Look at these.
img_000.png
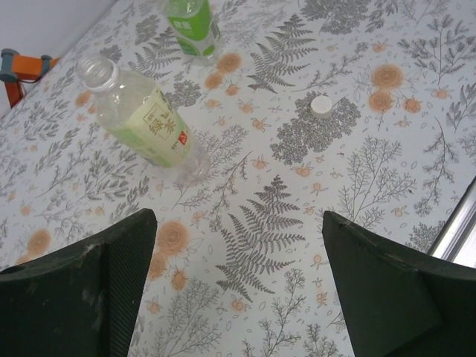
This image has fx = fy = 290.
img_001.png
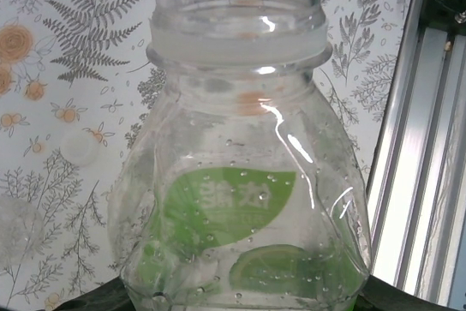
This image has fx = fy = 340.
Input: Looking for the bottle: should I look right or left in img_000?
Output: Left
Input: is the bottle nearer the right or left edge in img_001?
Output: Left
